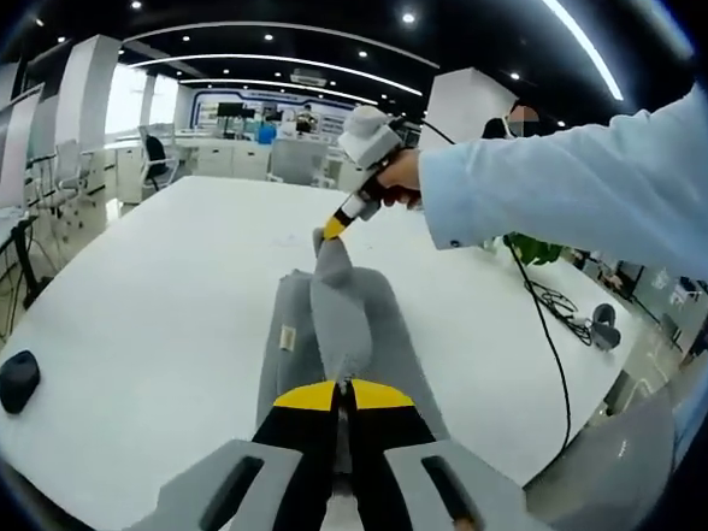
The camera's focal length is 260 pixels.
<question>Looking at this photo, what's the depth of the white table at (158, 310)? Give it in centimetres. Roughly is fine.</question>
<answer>28 cm</answer>
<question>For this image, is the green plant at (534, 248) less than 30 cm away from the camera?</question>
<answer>No</answer>
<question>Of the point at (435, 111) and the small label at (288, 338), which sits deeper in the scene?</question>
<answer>The point at (435, 111)</answer>
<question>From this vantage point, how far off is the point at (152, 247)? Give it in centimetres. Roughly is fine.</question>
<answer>40 cm</answer>
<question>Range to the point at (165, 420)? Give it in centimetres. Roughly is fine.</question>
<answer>16 cm</answer>
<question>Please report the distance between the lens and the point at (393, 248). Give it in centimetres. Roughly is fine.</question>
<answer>67 cm</answer>
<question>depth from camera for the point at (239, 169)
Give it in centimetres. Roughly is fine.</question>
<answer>240 cm</answer>
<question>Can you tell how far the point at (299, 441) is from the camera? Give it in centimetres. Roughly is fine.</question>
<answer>6 cm</answer>
